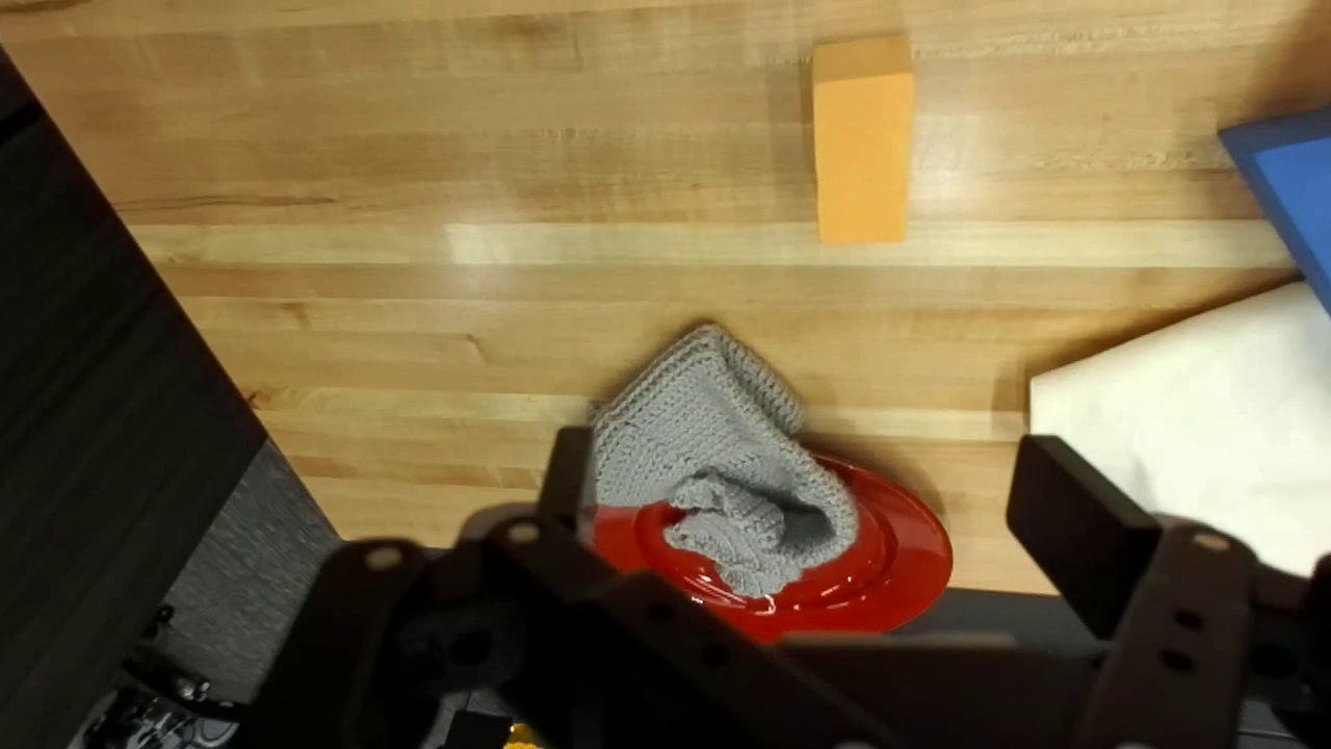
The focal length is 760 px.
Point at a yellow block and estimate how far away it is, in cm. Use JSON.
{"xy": [862, 145], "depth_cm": 29.6}
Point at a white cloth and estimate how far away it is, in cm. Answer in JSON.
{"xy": [1197, 415], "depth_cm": 37.9}
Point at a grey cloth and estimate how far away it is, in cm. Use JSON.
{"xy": [677, 436], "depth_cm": 43.1}
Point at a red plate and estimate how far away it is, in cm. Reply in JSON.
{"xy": [906, 562], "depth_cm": 53.9}
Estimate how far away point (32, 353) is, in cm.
67.4
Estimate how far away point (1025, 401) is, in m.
0.434
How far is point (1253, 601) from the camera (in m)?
0.102
